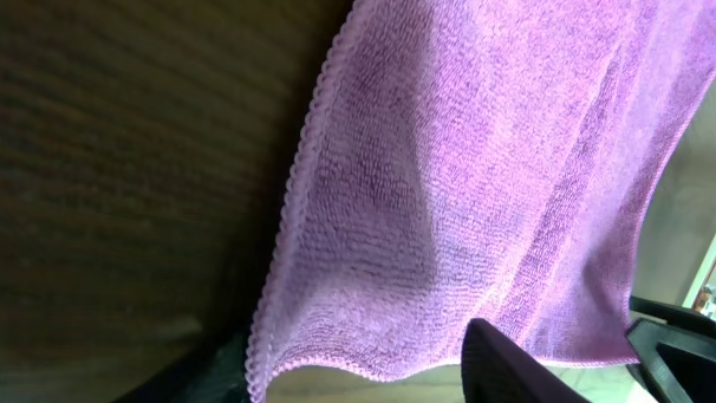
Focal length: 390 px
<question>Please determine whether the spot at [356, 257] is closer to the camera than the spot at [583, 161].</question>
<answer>yes</answer>
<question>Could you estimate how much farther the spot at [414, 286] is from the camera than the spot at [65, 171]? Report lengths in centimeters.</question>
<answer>6.3 centimetres</answer>
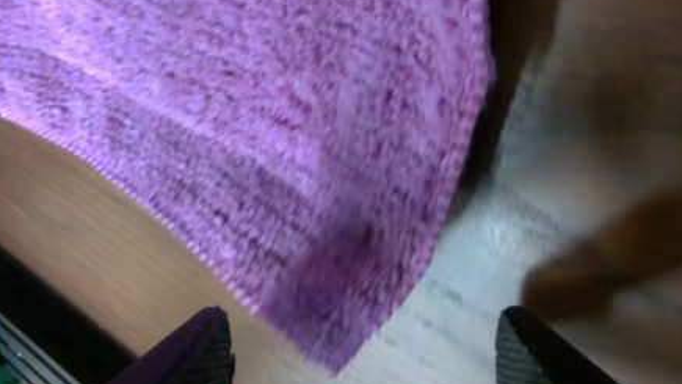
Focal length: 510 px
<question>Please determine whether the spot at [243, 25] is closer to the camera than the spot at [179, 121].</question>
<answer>yes</answer>
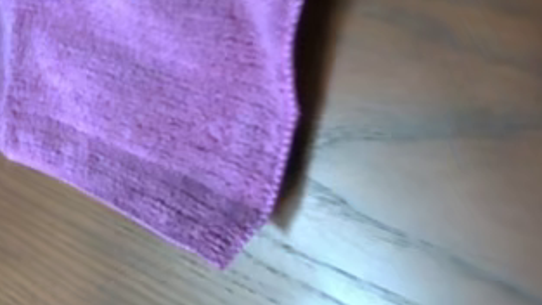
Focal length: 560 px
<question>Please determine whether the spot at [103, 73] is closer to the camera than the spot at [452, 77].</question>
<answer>no</answer>
